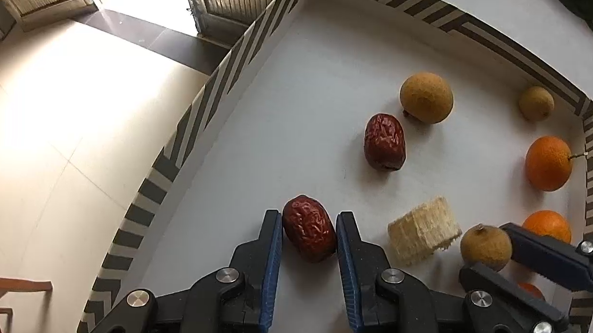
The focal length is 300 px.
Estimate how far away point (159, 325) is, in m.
0.063
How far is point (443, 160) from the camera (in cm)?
14.5
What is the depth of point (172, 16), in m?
1.206
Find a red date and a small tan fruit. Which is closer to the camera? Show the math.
Red date: pixel (307, 224), depth ≈ 11.4 cm
Small tan fruit: pixel (536, 103), depth ≈ 14.5 cm
Comparison: 11.4 < 14.5
Closer to the camera: red date
